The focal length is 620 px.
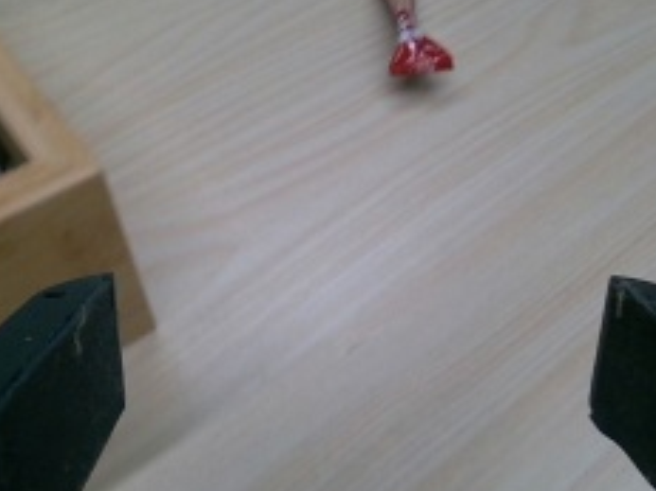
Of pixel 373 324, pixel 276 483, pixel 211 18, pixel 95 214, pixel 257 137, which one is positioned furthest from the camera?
pixel 211 18

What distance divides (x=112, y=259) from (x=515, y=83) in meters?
0.206

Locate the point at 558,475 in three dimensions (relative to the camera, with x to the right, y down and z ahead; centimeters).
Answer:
(6.6, 6.7, 17.7)

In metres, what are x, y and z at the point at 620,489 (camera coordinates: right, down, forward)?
(0.084, 0.070, 0.175)

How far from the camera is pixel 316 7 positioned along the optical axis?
0.323m

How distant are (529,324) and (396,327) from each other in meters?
0.045

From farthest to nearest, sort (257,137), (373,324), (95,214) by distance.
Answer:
(257,137), (373,324), (95,214)

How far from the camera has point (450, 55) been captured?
0.273 m

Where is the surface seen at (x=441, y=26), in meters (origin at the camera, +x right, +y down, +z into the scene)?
(0.056, -0.109, 0.317)

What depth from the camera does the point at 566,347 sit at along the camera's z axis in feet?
0.669

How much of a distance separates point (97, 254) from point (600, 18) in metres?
0.287

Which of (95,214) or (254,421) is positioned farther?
(254,421)

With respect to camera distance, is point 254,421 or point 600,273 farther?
point 600,273

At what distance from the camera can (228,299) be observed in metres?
0.209

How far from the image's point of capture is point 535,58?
30.3cm

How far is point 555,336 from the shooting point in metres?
0.207

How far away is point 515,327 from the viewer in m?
0.208

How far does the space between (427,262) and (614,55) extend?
0.544 feet

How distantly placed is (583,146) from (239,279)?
0.157 metres

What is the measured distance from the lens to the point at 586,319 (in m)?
0.212

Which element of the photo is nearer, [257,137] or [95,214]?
[95,214]

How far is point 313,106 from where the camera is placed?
274 millimetres

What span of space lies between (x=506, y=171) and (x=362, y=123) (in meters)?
0.064
